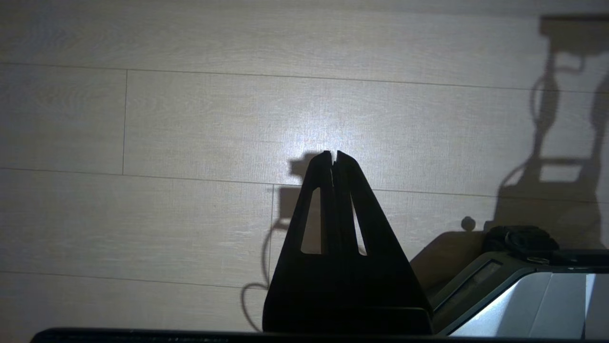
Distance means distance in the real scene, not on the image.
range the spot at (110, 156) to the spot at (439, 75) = 64 cm
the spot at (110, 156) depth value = 59 cm
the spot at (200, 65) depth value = 57 cm
